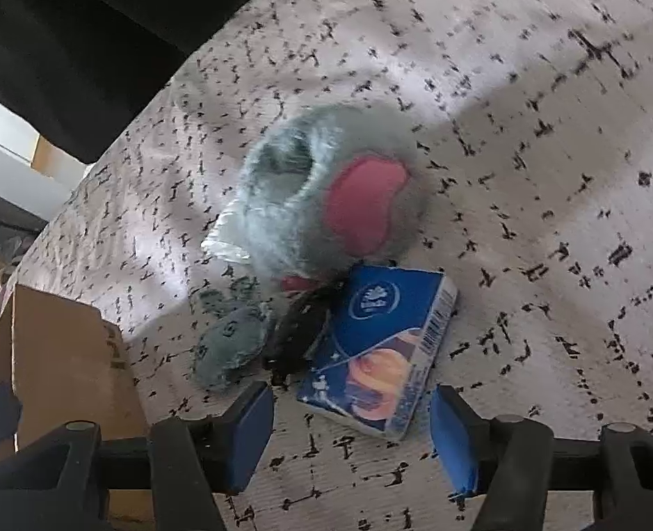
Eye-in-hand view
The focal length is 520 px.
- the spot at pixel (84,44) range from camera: 0.690 metres
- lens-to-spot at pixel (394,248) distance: 0.245 metres
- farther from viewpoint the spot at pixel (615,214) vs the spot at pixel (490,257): The spot at pixel (490,257)
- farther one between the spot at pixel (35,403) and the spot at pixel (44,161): The spot at pixel (44,161)
